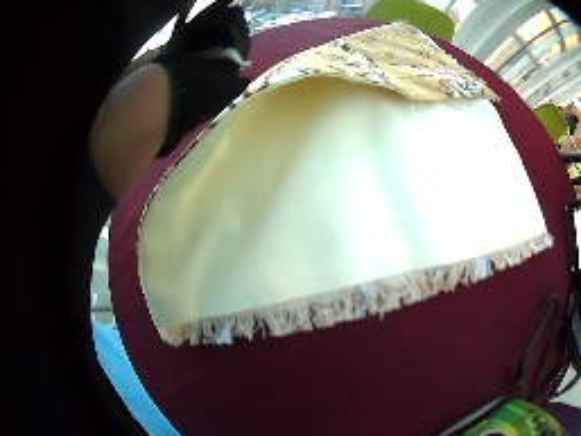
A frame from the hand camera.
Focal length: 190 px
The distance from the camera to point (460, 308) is 0.071 m.
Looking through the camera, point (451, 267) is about 0.078 m away.
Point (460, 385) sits 0.051 m from the camera.
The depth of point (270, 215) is 0.099 m.
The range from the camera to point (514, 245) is 0.069 m.
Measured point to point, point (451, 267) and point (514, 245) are 0.084 m apart.
